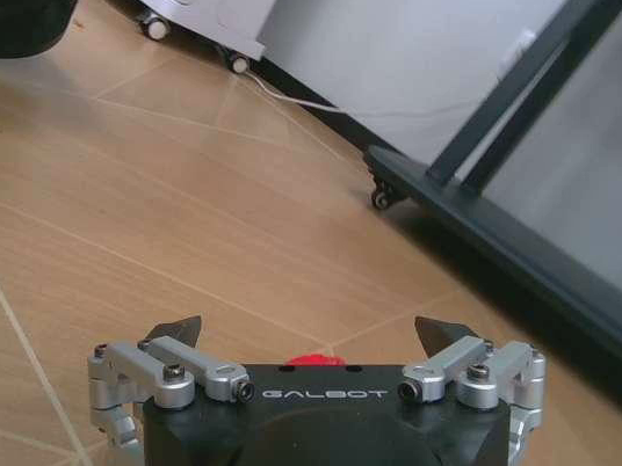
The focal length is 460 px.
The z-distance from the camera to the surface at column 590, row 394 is 58 centimetres.
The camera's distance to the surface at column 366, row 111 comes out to 124 centimetres.
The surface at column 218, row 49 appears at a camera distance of 128 centimetres.
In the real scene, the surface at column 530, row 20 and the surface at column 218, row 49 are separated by 80 centimetres, point to point.
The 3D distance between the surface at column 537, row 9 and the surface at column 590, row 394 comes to 84 centimetres.
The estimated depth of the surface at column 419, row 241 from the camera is 76 centimetres.
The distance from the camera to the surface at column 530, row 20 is 102 centimetres.
